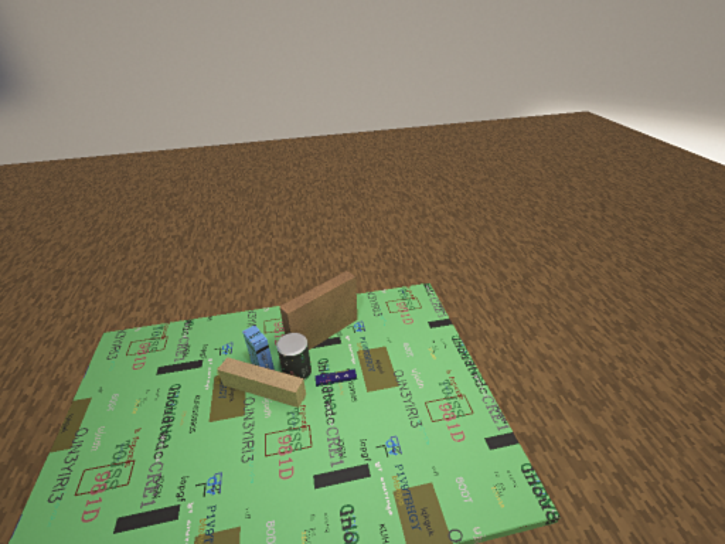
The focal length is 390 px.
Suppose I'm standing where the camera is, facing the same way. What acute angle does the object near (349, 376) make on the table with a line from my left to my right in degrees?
11°

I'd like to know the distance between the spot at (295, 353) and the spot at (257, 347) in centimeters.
9.4 cm

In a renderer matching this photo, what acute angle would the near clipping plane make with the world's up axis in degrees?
36°

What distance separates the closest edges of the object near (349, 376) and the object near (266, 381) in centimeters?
3.1 cm

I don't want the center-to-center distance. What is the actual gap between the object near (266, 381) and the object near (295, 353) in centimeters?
1.7 cm

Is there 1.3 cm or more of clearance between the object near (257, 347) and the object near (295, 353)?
Yes

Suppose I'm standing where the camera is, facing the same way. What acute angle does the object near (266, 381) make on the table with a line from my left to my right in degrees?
19°

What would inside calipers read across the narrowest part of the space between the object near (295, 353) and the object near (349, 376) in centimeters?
1.5 cm

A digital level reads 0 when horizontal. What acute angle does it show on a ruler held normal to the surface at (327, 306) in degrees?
0°

